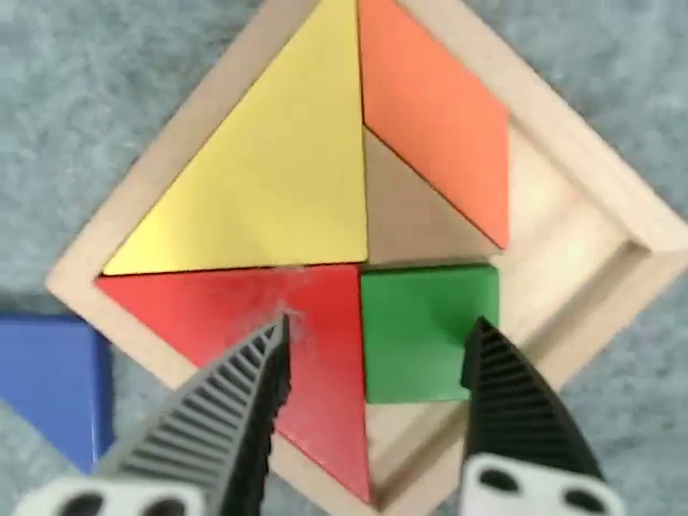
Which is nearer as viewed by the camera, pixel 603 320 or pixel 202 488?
pixel 202 488

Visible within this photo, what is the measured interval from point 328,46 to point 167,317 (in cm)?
8.2

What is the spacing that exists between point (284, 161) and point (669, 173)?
102 millimetres

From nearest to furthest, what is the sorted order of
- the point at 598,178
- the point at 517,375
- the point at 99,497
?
the point at 99,497 < the point at 517,375 < the point at 598,178

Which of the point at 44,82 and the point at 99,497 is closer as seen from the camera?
the point at 99,497

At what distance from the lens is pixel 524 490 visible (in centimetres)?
7.0

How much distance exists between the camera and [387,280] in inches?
5.03

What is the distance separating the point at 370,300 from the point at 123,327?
0.225 ft

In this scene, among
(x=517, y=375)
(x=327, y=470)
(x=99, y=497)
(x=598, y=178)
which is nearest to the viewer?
(x=99, y=497)

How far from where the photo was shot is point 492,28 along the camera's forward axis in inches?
4.73

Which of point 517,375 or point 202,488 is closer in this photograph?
point 202,488

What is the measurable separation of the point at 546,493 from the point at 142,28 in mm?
131

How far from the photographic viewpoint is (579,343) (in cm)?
13.3

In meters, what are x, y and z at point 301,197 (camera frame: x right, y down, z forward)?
(-0.008, -0.014, 0.124)

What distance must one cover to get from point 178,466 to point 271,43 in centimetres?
9.3

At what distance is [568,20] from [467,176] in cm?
4.4

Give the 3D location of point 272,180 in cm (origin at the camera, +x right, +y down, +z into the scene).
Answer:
(-1.5, -1.8, 12.3)

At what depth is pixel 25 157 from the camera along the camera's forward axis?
136mm

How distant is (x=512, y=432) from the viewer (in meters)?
0.086

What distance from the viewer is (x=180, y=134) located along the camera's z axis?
0.411 feet

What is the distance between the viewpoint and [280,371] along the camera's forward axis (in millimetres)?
111

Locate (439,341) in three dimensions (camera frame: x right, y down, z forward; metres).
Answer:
(0.029, 0.024, 0.132)

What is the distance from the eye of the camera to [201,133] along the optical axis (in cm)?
12.3
